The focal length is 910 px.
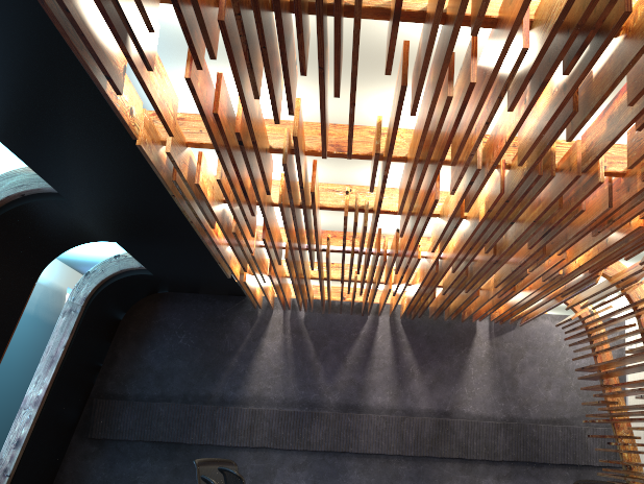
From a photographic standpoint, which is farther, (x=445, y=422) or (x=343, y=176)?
(x=445, y=422)

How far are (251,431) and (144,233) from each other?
417cm

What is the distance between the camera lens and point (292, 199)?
5839mm

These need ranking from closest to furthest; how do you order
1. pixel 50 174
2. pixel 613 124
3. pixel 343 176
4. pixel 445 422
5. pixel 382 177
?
1. pixel 613 124
2. pixel 382 177
3. pixel 50 174
4. pixel 343 176
5. pixel 445 422

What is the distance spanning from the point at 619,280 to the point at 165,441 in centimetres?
600

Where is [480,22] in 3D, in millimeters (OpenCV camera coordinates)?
(549, -759, 3088)

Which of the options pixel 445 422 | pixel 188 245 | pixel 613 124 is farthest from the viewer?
pixel 445 422

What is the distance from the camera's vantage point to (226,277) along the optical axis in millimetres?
9934

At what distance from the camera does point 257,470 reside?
11149 millimetres

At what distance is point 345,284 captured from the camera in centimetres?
1326

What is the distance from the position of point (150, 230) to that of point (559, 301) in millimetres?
4243

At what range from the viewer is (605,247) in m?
6.60

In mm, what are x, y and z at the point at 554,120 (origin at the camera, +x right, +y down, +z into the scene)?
(1042, -542, 3999)

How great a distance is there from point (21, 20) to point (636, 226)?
13.2 feet

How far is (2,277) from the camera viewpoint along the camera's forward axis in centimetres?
755

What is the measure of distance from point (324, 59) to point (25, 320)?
916cm

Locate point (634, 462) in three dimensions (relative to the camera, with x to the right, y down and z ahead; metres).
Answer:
(3.07, 2.17, 8.99)

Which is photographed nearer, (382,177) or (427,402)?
(382,177)

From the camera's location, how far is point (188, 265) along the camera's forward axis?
9.30 metres

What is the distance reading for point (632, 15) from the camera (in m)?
3.30

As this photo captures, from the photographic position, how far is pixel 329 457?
1116cm

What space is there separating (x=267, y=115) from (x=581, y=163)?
2.34m

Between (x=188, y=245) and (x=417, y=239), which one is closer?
(x=417, y=239)
